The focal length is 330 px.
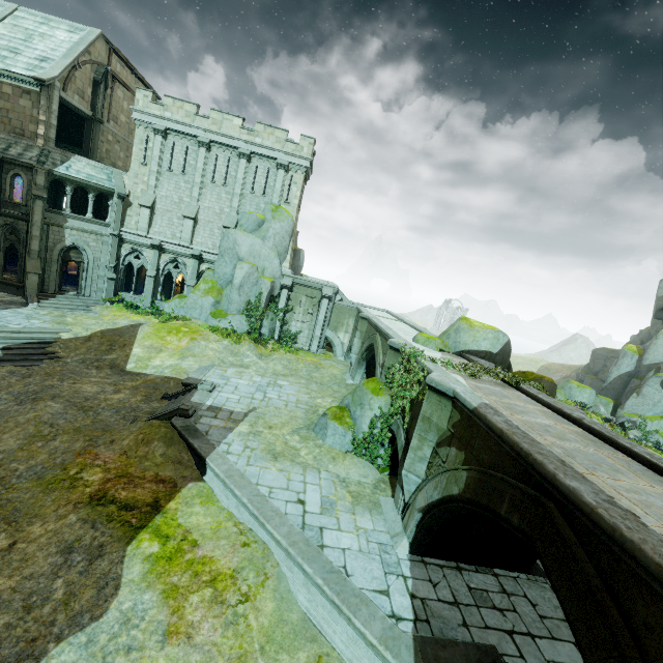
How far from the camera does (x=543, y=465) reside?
5.54 meters

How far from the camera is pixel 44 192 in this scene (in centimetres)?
2262

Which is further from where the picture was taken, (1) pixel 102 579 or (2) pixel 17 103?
(2) pixel 17 103

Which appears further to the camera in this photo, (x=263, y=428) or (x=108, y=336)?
(x=108, y=336)

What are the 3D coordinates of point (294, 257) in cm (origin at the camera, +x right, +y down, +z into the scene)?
(-347, -699, 3127)

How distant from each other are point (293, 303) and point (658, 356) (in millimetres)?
37739

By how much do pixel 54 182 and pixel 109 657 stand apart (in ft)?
106

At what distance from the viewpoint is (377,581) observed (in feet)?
27.7

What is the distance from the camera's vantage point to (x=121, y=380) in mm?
17500

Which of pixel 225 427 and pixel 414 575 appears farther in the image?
pixel 225 427

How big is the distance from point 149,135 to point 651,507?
3361 cm

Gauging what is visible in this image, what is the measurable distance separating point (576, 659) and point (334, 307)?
24.0 m

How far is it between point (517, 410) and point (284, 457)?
8274mm

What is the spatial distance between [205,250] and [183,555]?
2305 cm

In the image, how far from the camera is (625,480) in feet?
20.7

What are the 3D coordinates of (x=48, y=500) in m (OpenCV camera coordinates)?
(-8.43, 5.04, 9.87)

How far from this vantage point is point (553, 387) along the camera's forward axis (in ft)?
49.7

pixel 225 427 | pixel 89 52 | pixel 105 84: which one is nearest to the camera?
pixel 225 427

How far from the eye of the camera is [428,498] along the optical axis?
29.7 ft

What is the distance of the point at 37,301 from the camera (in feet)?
76.7

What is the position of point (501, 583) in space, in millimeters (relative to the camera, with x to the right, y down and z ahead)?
(4807, 7116, 9352)

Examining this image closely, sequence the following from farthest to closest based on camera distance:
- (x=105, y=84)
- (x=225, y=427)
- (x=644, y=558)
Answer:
(x=105, y=84) → (x=225, y=427) → (x=644, y=558)

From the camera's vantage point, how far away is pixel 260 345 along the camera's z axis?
26.1m
